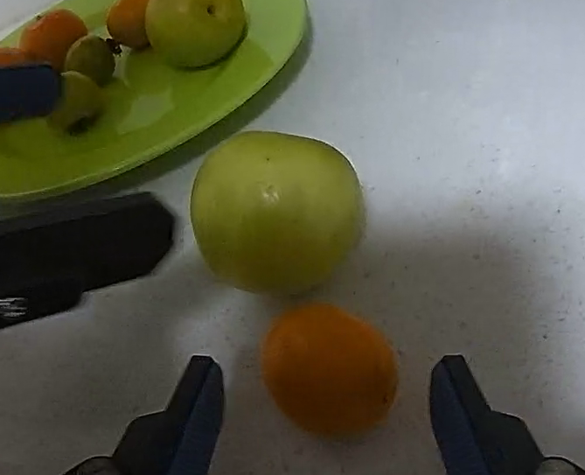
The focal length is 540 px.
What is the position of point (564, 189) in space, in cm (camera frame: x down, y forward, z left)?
(-1.7, 17.3, -9.6)

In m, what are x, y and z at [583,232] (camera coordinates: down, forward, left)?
(-0.001, 0.160, -0.096)

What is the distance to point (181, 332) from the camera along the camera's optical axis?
0.536ft

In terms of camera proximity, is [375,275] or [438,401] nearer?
[438,401]

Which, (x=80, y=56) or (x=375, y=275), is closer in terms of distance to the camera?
(x=375, y=275)

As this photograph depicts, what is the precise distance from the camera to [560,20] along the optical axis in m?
0.249

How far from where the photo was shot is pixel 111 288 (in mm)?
179

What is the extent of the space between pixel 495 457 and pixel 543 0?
0.912 feet

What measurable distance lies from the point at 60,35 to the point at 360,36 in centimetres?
16.4

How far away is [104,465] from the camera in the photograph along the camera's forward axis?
7.8 cm

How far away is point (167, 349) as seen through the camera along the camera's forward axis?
0.160m

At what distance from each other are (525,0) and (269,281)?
0.237m

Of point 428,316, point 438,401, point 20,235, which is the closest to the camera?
point 20,235

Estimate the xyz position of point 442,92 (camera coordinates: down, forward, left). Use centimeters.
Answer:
(-6.3, 22.0, -6.4)

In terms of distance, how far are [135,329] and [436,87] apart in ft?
0.518

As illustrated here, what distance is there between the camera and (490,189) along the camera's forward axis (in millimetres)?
179

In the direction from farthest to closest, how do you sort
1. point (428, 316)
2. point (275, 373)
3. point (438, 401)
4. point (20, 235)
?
point (428, 316), point (275, 373), point (438, 401), point (20, 235)

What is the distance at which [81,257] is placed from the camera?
0.306ft

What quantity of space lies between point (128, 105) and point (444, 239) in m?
0.162

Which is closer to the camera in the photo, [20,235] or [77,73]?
[20,235]

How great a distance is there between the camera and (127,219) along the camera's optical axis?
99 millimetres

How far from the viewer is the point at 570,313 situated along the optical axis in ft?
0.468

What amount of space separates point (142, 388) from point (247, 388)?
0.033 meters
